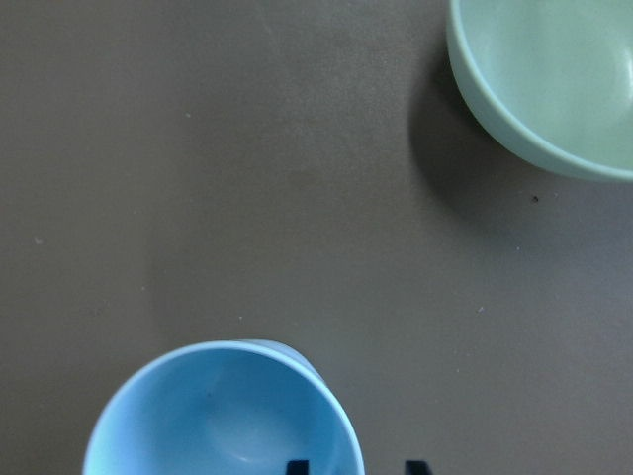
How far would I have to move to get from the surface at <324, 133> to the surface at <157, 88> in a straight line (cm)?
Around 8.4 centimeters.

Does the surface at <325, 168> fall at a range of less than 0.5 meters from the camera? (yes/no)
yes

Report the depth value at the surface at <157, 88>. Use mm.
The camera is 222 millimeters from the surface at <157, 88>.

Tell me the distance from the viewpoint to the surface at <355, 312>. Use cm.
I'd say 21.0 centimeters.

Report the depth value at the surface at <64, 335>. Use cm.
About 21.0 centimeters.

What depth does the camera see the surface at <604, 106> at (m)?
0.211 meters.

